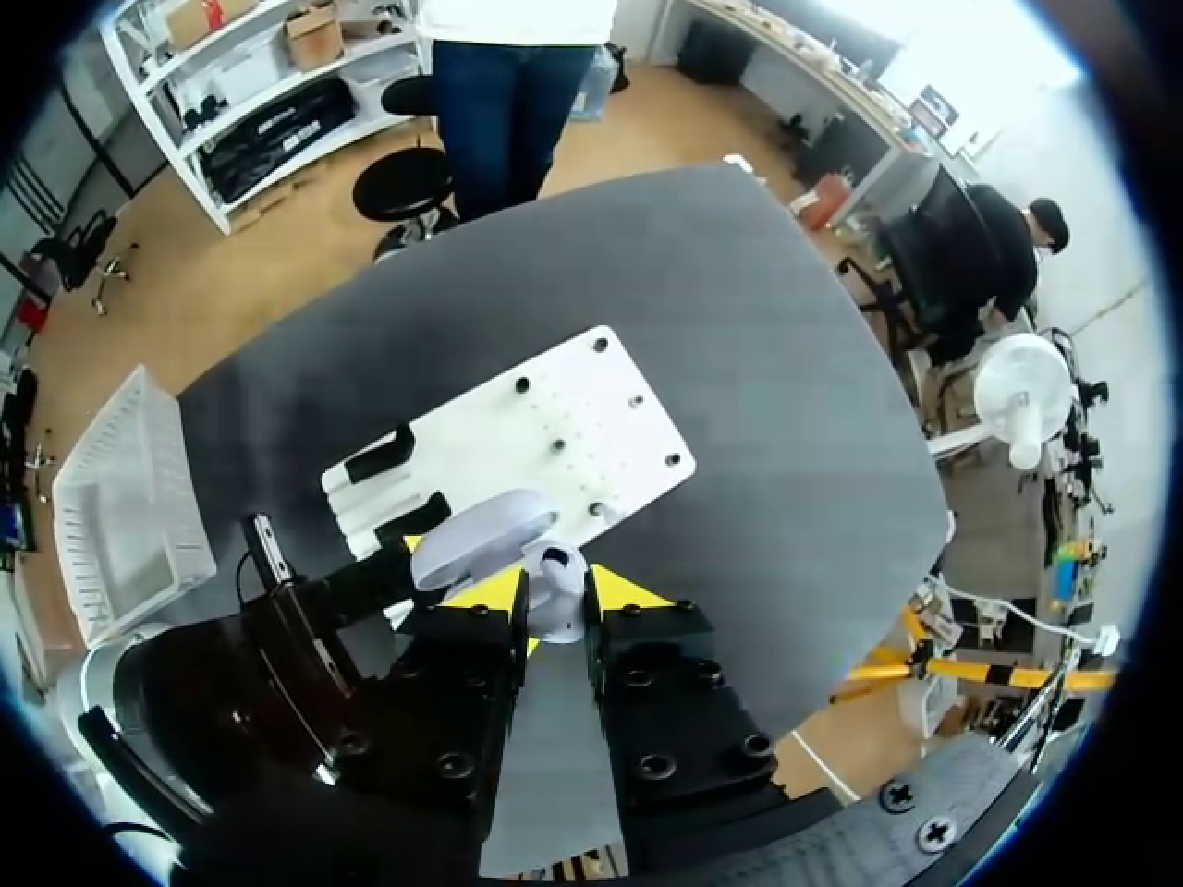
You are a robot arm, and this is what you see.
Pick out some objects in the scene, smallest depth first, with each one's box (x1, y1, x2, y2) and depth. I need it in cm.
white pegboard: [322, 327, 695, 560], 33.2 cm
black office chair: [353, 76, 457, 262], 86.3 cm
white shelf: [222, 115, 412, 213], 119.7 cm

